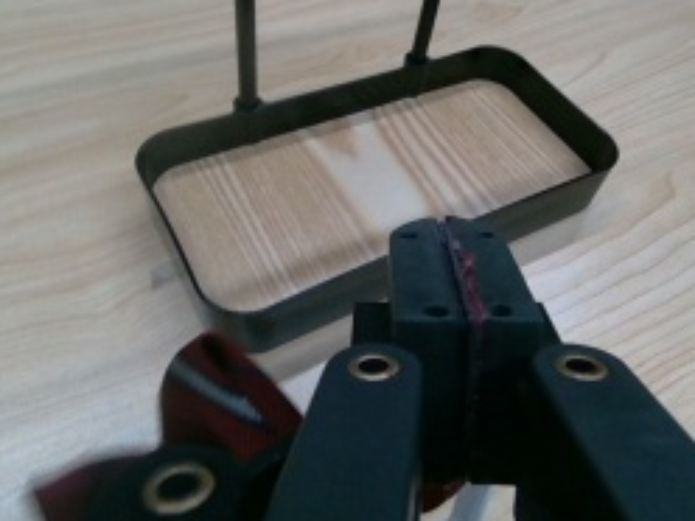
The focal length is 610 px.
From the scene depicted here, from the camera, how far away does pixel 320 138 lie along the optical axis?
289 millimetres

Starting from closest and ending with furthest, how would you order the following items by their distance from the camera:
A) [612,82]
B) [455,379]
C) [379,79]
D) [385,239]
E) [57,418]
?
[455,379]
[57,418]
[385,239]
[379,79]
[612,82]

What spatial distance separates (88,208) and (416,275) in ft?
0.69

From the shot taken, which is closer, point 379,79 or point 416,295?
point 416,295

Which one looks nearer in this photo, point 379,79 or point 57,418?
point 57,418

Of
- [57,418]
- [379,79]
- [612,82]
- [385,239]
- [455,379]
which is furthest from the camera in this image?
[612,82]

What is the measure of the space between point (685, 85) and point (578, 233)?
159 millimetres

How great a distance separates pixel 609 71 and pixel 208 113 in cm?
24.0

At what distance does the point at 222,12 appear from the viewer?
1.180 feet

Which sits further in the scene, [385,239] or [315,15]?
[315,15]

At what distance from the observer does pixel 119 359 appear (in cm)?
22.6

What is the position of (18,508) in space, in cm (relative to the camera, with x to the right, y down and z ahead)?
(-10.1, 7.6, 19.5)

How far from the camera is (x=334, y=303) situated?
22.9 centimetres

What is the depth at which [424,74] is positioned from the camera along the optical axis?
30.4 cm

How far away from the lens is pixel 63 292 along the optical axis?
0.24m

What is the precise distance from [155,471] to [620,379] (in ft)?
0.17

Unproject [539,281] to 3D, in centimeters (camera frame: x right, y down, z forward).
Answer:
(8.4, 0.9, 26.1)

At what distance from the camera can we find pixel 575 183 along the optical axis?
0.847 feet

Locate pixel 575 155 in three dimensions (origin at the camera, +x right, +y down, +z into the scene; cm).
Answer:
(11.5, -5.3, 29.8)

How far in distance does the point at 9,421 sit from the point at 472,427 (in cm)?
18.3

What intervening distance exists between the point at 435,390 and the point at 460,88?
0.27 metres

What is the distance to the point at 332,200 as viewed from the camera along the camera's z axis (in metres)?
0.27

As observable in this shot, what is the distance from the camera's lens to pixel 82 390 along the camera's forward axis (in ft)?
0.72
